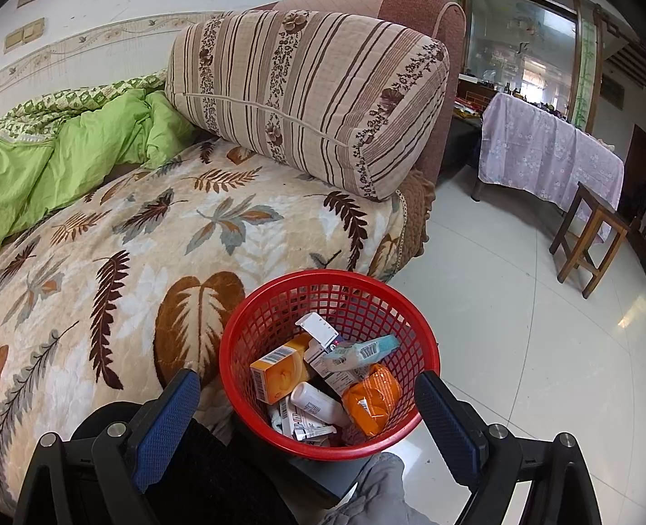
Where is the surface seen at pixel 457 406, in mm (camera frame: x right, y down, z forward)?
(45, 45, 74)

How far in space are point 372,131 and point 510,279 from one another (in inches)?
40.57

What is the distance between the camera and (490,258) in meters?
1.146

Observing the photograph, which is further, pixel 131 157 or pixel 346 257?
pixel 131 157

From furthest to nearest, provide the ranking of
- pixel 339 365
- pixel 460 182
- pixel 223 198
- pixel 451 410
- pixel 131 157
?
pixel 460 182 → pixel 131 157 → pixel 223 198 → pixel 339 365 → pixel 451 410

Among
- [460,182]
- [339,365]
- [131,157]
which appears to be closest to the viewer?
[339,365]

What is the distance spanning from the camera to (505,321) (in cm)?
85.6

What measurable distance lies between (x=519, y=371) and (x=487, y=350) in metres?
0.142

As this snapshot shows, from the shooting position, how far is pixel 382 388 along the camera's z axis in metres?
0.264

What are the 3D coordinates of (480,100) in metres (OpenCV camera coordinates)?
(1.634, -1.715, 2.190)

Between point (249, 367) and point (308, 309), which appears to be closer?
point (249, 367)

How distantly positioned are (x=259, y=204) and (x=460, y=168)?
2.036m

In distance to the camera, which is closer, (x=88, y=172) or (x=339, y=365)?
(x=339, y=365)

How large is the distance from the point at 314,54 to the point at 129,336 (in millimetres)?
512

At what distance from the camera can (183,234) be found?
1.254 feet

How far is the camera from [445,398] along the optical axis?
0.262 feet

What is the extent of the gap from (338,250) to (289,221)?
0.087 m

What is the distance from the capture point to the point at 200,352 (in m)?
0.259

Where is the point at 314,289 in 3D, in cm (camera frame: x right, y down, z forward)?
(-1.0, 3.2, 33.2)

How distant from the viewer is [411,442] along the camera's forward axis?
57.2 centimetres

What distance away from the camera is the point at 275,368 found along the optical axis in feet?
0.936

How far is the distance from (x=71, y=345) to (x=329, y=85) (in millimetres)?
527

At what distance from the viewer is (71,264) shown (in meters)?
0.322
